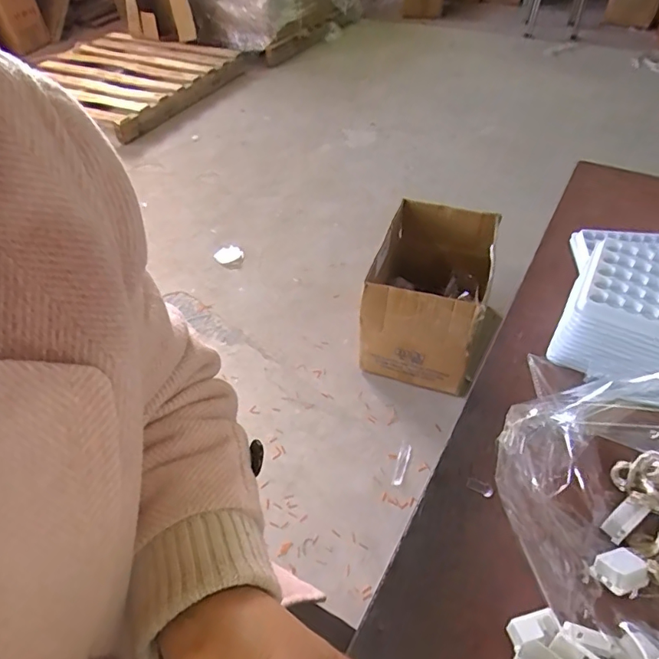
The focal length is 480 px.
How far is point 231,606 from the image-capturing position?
233 millimetres

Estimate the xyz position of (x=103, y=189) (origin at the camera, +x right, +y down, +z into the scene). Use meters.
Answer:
(-0.107, -0.066, 0.227)

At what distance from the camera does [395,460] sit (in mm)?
1124

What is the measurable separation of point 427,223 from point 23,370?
4.114 ft

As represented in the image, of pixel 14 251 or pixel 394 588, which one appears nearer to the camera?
pixel 14 251

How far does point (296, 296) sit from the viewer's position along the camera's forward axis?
4.955 ft

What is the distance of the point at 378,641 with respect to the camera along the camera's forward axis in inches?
10.77

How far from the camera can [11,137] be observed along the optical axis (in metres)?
0.197

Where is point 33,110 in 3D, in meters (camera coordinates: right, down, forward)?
(-0.128, -0.095, 0.208)

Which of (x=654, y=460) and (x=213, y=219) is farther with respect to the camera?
(x=213, y=219)

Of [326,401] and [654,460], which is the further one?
[326,401]

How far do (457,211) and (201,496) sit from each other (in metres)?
1.156

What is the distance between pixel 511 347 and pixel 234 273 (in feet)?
4.219

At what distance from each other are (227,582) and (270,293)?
1309mm

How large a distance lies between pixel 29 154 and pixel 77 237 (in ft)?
0.124

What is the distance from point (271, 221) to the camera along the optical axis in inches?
71.27

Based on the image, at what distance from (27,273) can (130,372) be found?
2.49 inches

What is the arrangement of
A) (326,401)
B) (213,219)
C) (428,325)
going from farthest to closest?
(213,219), (326,401), (428,325)

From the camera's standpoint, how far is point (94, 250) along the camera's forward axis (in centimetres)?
21.5

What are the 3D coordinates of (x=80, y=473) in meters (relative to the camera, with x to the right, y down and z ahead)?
(-0.112, 0.064, 0.215)

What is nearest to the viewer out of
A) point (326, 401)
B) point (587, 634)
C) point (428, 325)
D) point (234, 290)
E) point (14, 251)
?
point (14, 251)

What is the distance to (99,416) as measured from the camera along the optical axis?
0.219 metres

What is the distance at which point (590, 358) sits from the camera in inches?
14.53
